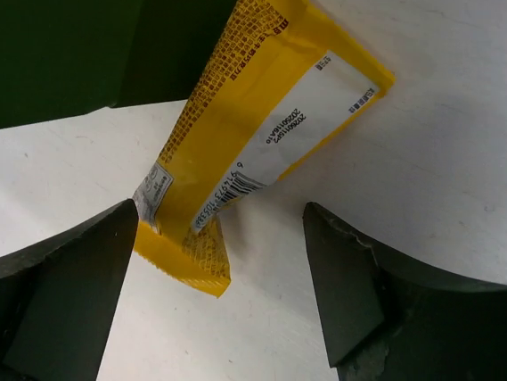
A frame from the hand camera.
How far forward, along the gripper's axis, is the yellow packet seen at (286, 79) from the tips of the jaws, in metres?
0.014
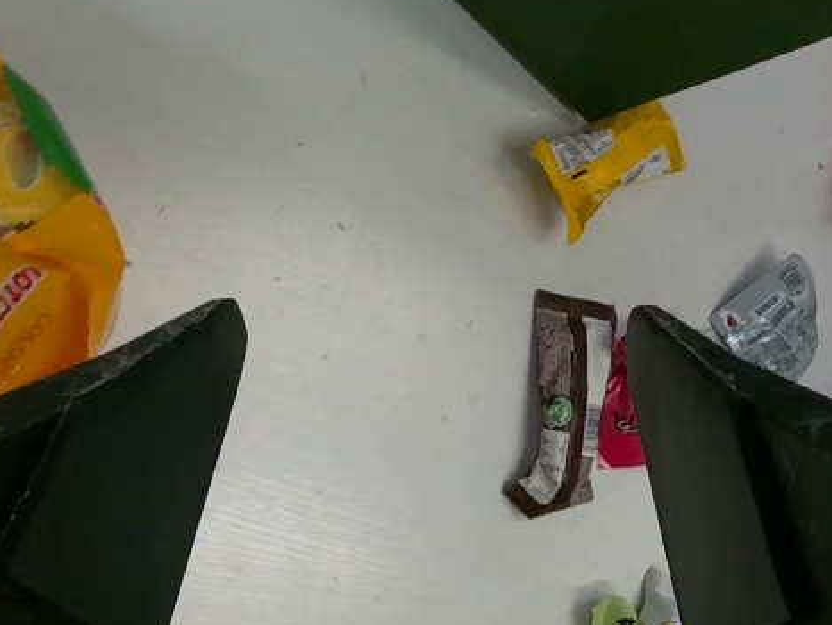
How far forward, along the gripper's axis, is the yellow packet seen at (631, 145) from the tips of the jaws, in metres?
0.235
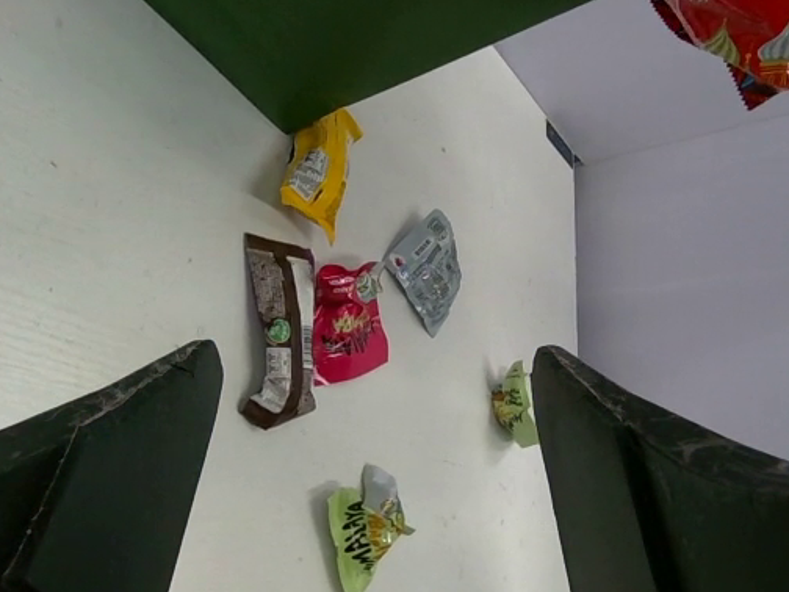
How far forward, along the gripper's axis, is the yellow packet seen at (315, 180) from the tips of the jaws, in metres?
0.256
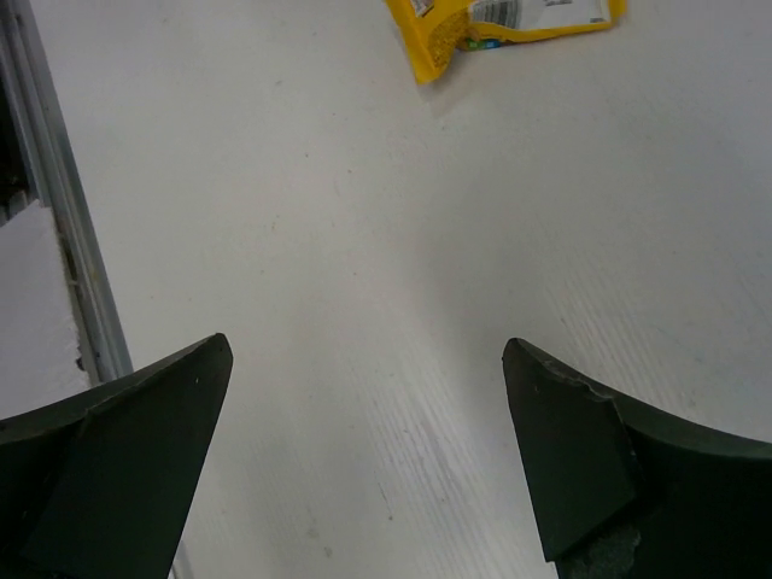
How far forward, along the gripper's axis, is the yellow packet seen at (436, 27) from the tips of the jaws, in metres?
0.221
